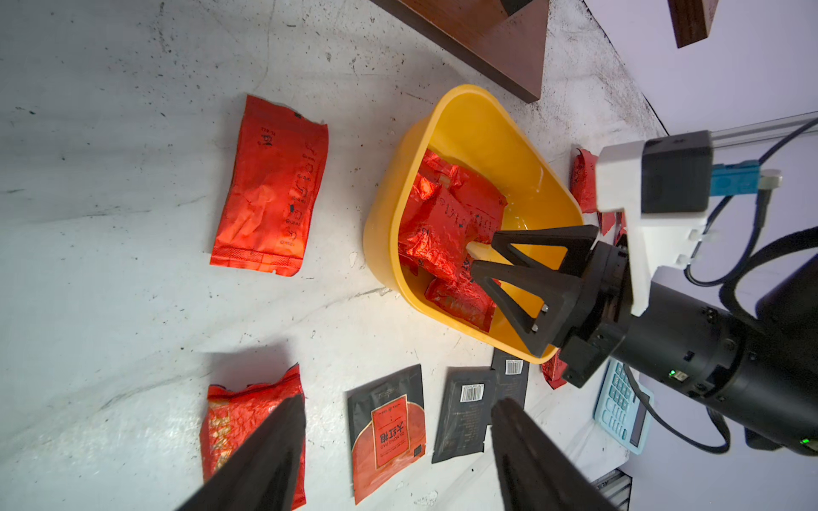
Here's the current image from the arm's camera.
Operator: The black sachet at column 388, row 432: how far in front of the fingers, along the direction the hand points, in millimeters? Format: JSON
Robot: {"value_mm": 98}
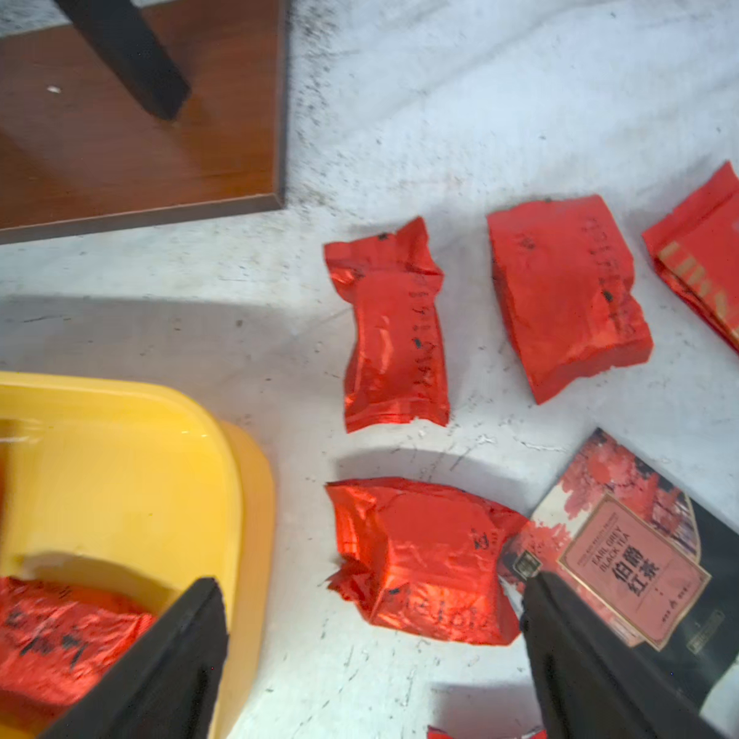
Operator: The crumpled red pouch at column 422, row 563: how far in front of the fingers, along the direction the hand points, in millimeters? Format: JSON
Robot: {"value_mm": 62}
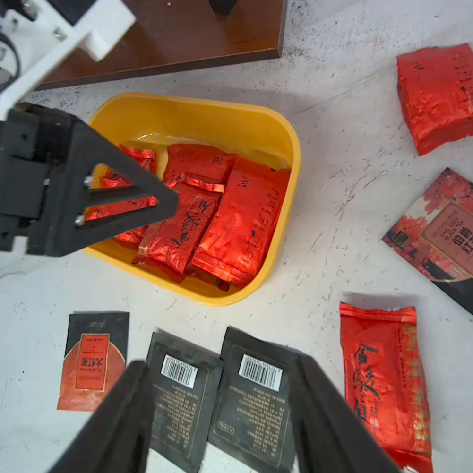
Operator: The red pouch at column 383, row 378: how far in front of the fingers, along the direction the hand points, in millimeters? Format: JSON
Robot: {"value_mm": 88}
